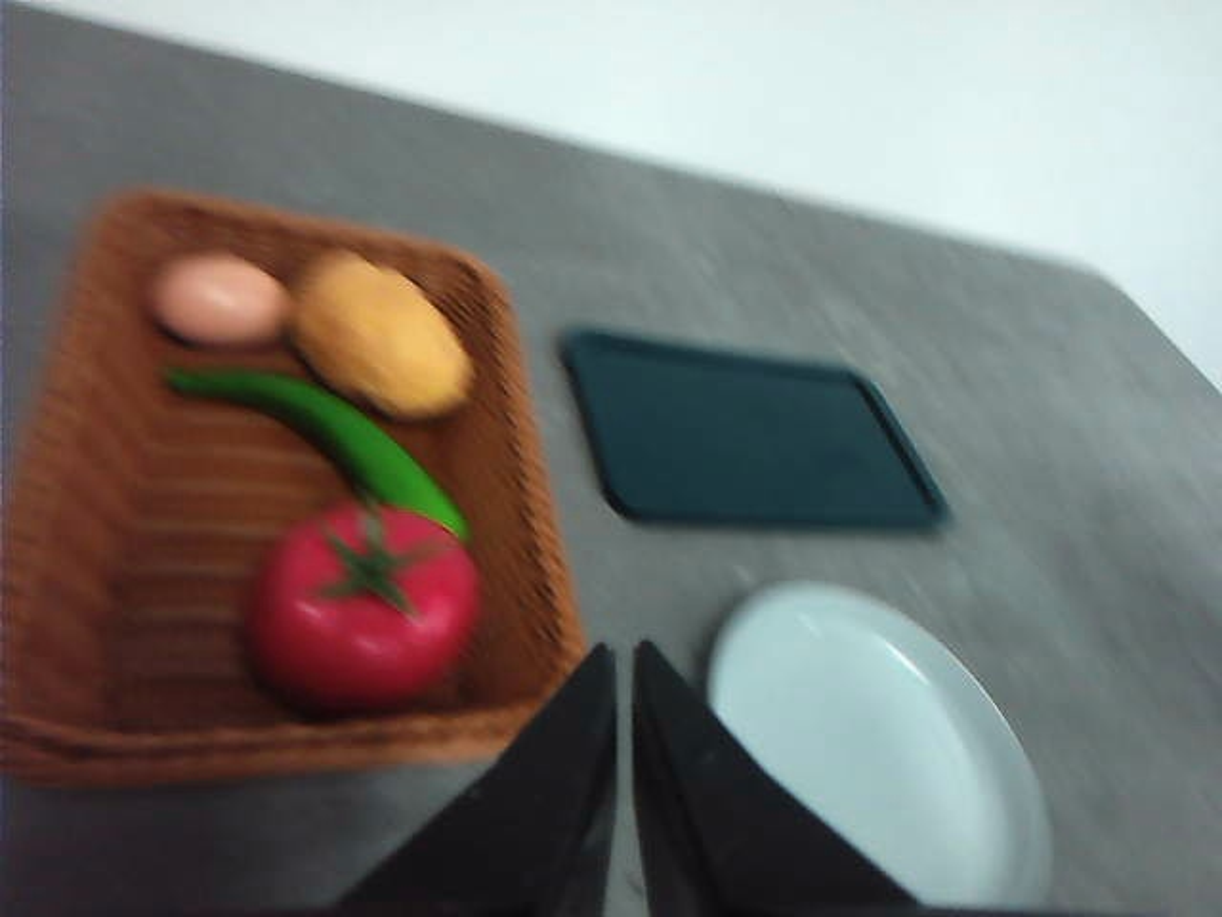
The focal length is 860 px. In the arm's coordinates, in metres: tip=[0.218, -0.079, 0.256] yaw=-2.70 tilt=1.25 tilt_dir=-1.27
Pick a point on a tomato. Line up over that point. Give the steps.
Tomato: at (367, 593)
Going straight down, the gripper lands: below the image
Offset right in the image ≈ -0.038 m
Offset up in the image ≈ 0.124 m
Image right, in the arm's axes = (cos(yaw), sin(yaw)) = (cos(-2.70), sin(-2.70)) = (-0.904, -0.427)
Image up, in the arm's axes = (-sin(yaw), cos(yaw)) = (0.427, -0.904)
Move = offset right × image right + offset up × image up = -0.038 × (-0.904, -0.427) + 0.124 × (0.427, -0.904) = (0.087, -0.096) m
Goal = tip + move = (0.218, -0.079) + (0.087, -0.096) = (0.305, -0.175) m
Length of the move = √(0.087² + (-0.096)²) = 0.130 m
Lined up already (within 0.02 m)? 0.130 ≥ 0.02, so no
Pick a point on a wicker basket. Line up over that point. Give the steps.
Wicker basket: at (149, 501)
Going straight down, the gripper lands: below the image
Offset right in the image ≈ -0.133 m
Offset up in the image ≈ 0.192 m
Image right, in the arm's axes = (cos(yaw), sin(yaw)) = (cos(-2.70), sin(-2.70)) = (-0.904, -0.427)
Image up, in the arm's axes = (-sin(yaw), cos(yaw)) = (0.427, -0.904)
Move = offset right × image right + offset up × image up = -0.133 × (-0.904, -0.427) + 0.192 × (0.427, -0.904) = (0.202, -0.117) m
Goal = tip + move = (0.218, -0.079) + (0.202, -0.117) = (0.420, -0.196) m
Length of the move = √(0.202² + (-0.117)²) = 0.233 m
Lined up already (within 0.02 m)? 0.233 ≥ 0.02, so no
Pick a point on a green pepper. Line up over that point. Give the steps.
Green pepper: at (375, 463)
Going straight down, the gripper lands: below the image
Offset right in the image ≈ -0.050 m
Offset up in the image ≈ 0.219 m
Image right, in the arm's axes = (cos(yaw), sin(yaw)) = (cos(-2.70), sin(-2.70)) = (-0.904, -0.427)
Image up, in the arm's axes = (-sin(yaw), cos(yaw)) = (0.427, -0.904)
Move = offset right × image right + offset up × image up = -0.050 × (-0.904, -0.427) + 0.219 × (0.427, -0.904) = (0.139, -0.177) m
Goal = tip + move = (0.218, -0.079) + (0.139, -0.177) = (0.357, -0.256) m
Length of the move = √(0.139² + (-0.177)²) = 0.225 m
Lined up already (within 0.02 m)? 0.225 ≥ 0.02, so no
